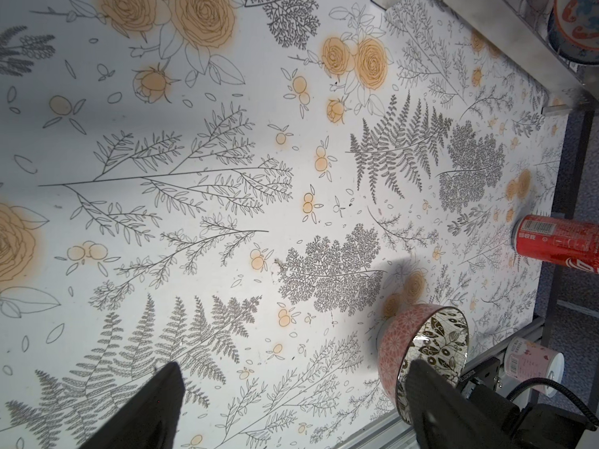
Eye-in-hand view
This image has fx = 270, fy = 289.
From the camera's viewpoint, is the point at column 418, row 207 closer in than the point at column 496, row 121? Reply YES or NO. YES
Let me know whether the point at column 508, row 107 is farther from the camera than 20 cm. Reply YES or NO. YES
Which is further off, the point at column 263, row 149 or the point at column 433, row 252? point at column 433, row 252
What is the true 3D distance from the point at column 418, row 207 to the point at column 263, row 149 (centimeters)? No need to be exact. 20
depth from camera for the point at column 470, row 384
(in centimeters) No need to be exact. 44
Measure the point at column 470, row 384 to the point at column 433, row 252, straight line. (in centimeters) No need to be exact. 25
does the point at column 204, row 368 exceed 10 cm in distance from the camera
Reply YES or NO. YES
